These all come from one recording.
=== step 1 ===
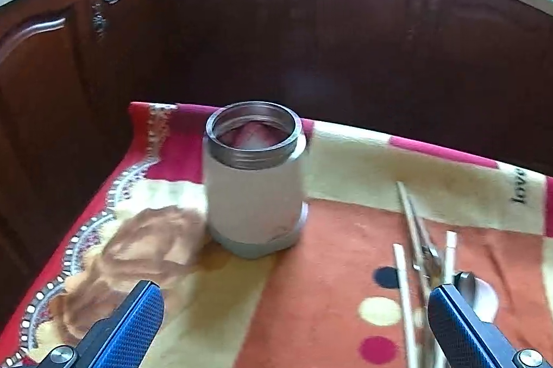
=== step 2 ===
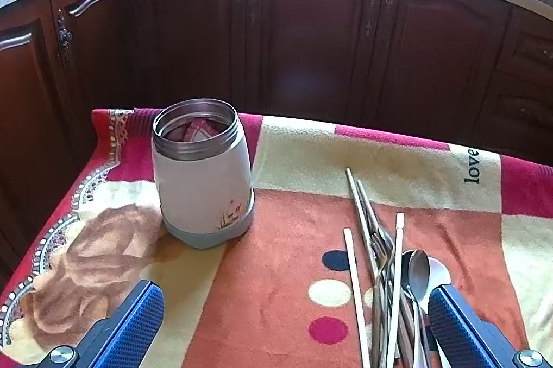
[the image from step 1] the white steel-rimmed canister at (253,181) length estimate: 15.2 cm
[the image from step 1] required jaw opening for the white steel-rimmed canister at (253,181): 8.9 cm
